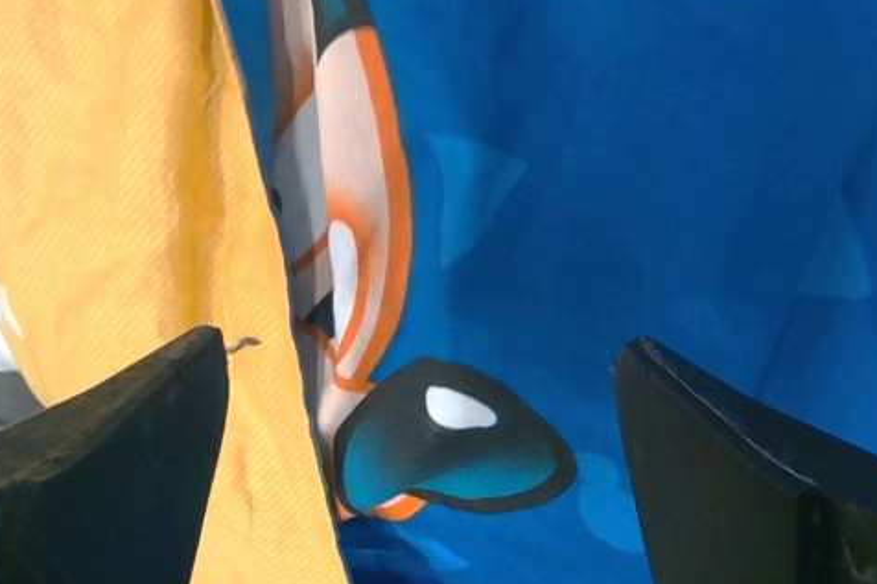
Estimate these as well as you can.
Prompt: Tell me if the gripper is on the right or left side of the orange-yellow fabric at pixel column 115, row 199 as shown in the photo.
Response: right

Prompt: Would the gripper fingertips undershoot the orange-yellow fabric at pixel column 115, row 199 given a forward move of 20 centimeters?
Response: No.

